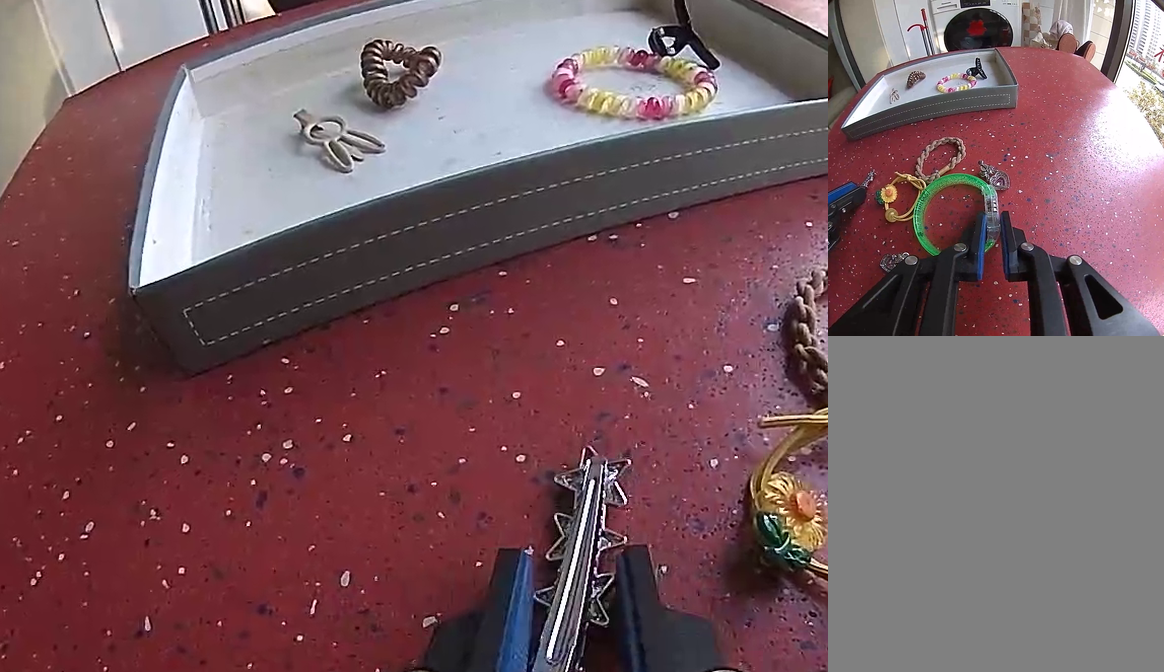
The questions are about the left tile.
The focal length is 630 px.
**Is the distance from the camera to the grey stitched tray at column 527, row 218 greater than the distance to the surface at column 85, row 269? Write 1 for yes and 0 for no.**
0

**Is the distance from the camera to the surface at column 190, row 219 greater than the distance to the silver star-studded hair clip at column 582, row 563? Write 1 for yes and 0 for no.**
1

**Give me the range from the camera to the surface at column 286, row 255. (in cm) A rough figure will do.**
The surface at column 286, row 255 sits about 17 cm away.

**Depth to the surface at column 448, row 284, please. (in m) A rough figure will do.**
Estimated at 0.19 m.

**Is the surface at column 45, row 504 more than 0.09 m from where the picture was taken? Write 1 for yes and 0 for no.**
1

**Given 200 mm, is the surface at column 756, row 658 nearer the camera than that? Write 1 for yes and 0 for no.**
1

